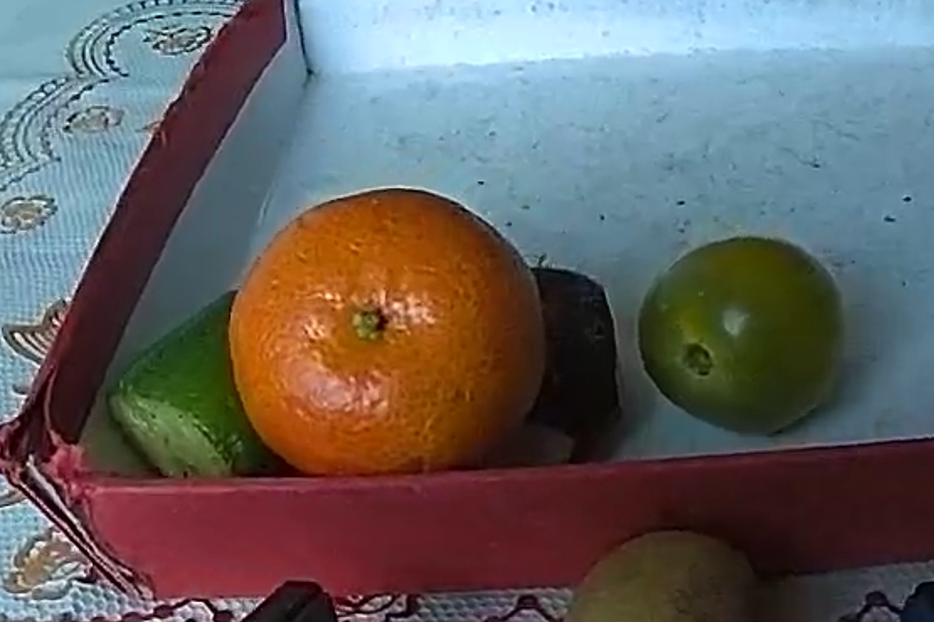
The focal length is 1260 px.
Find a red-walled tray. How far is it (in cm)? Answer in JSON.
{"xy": [805, 508], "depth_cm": 17.3}
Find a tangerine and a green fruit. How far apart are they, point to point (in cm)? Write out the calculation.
Tangerine: pixel (384, 326), depth ≈ 16.1 cm
Green fruit: pixel (739, 318), depth ≈ 19.8 cm
Offset in the image plane ≈ 4.9 cm
Depth offset = 19.8 - 16.1 = 3.7 cm
Distance = √(offset in the image plane² + depth offset²) = √(4.9² + 3.7²) = 6.1 cm
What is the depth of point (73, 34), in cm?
37.6
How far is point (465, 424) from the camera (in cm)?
16.5
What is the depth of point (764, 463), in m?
0.166
